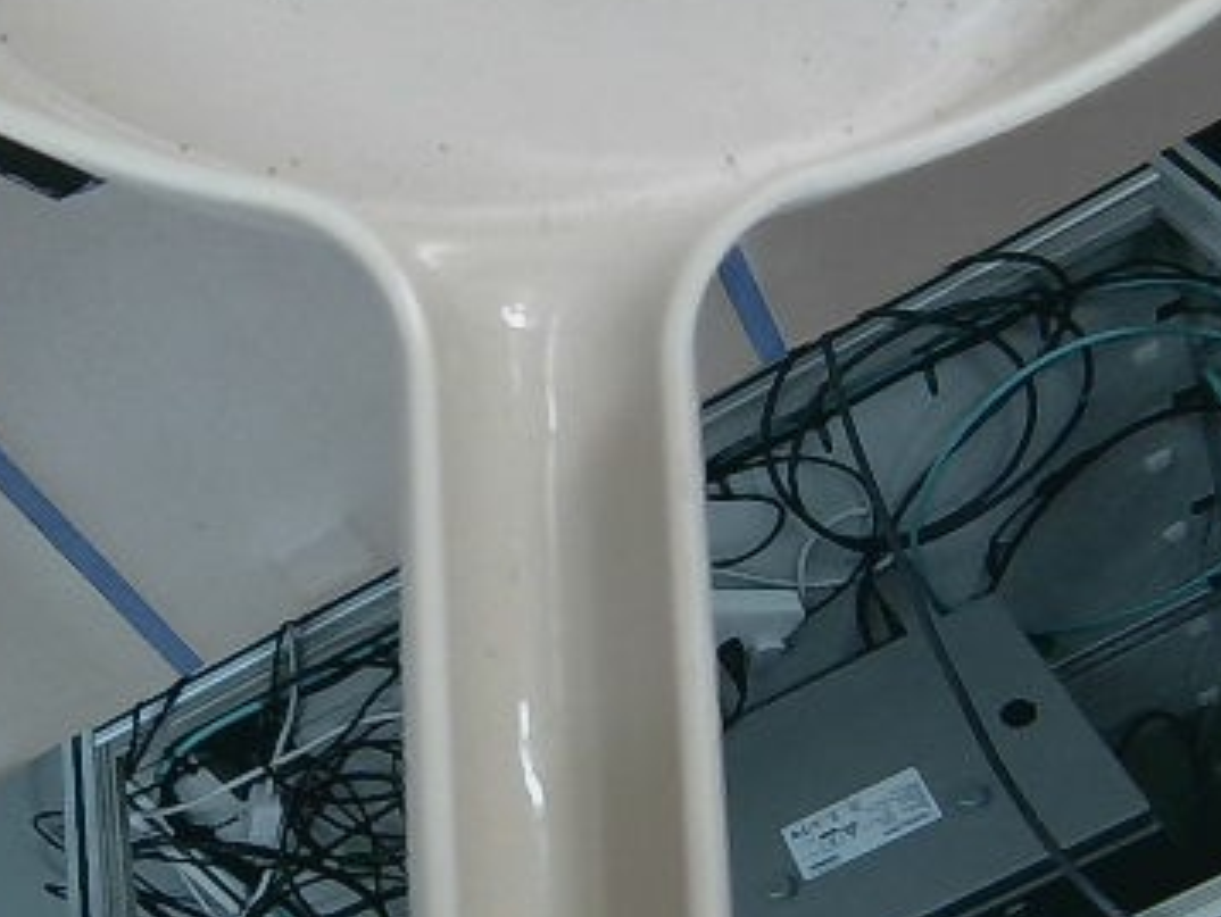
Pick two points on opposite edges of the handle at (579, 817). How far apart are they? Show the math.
Real size: about 2.9 cm
Opposite edges: (414, 824), (721, 812)
Apparent size = sqrt((721 - 414)^2 + (824 - 812)^2) = 307 px
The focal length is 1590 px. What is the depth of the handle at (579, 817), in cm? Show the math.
Depth = focal length * real size / apparent size = 1590 * 2.9 / 307 = 15.0 cm
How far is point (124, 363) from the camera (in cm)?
52.3
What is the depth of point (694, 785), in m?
0.150
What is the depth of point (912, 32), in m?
0.211
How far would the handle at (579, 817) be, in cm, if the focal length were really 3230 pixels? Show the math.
Depth = focal length * real size / apparent size = 3230 * 2.9 / 307 = 30.5 cm
